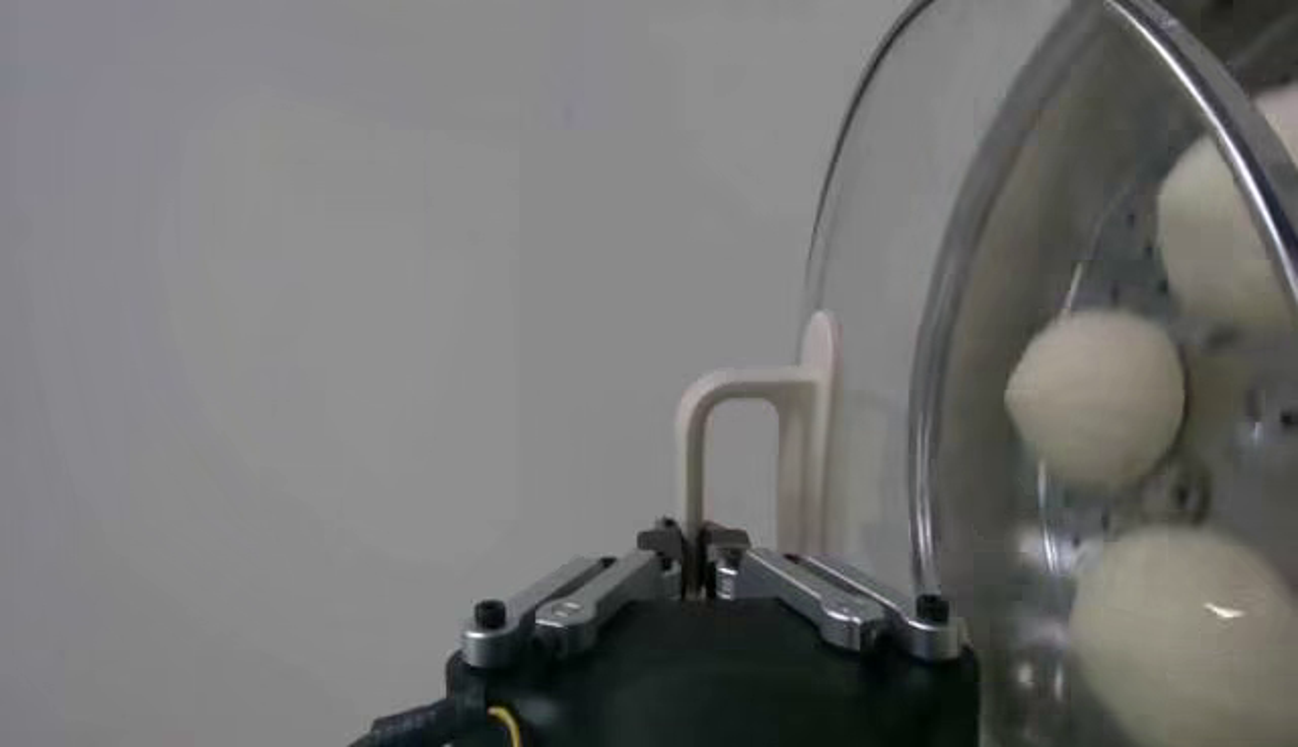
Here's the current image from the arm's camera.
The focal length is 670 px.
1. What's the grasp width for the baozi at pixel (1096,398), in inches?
2.9 in
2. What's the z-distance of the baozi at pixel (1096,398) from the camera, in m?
0.272 m
